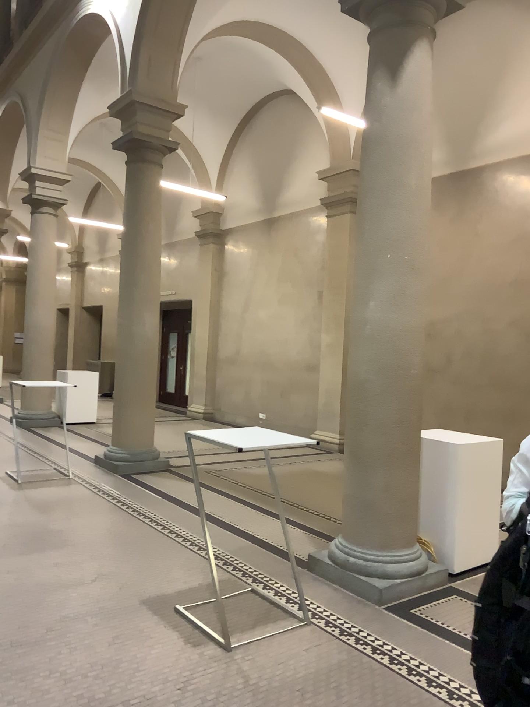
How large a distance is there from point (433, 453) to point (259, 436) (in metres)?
1.68

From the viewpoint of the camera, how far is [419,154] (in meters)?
4.06

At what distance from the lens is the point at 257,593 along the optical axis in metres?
3.88

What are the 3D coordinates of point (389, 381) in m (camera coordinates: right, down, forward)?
(0.86, 0.24, 4.06)

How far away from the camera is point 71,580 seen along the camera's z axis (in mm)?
3904

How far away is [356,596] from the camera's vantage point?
3.88m

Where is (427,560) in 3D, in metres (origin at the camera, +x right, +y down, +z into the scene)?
(1.18, 1.55, 4.24)

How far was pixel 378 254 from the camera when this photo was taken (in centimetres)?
412

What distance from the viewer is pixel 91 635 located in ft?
10.5

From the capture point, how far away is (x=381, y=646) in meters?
3.27

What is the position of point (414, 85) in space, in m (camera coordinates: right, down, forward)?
(1.04, -1.80, 4.08)

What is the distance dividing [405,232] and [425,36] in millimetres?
1417

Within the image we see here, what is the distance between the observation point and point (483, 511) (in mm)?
4613

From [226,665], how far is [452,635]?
4.49 ft

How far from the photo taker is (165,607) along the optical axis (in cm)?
358

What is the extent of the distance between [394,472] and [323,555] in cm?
82

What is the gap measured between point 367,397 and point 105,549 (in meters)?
2.29
